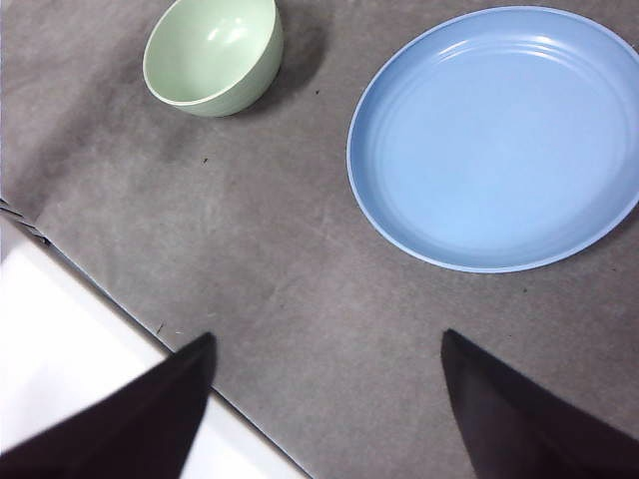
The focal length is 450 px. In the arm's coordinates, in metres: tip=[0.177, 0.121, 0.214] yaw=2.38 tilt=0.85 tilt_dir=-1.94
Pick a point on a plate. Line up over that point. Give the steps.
Plate: pixel (494, 140)
Going straight down, the gripper lands at: (447, 395)
Error right in the picture ≈ 0.052 m
Error up in the picture ≈ 0.175 m
Picture right, in the arm's axes = (cos(yaw), sin(yaw)) = (cos(2.38), sin(2.38)) = (-0.724, 0.690)
Picture up, in the arm's axes = (-sin(yaw), cos(yaw)) = (-0.690, -0.724)
Move = error right · picture right + error up · picture up = 0.052 · (-0.724, 0.690) + 0.175 · (-0.690, -0.724) = (-0.158, -0.091) m
New position = tip + move = (0.177, 0.121) + (-0.158, -0.091) = (0.019, 0.030) m
Distance to move = √((-0.158)² + (-0.091)²) = 0.182 m
Already lined up (within 0.02 m)? 0.182 ≥ 0.02, so no
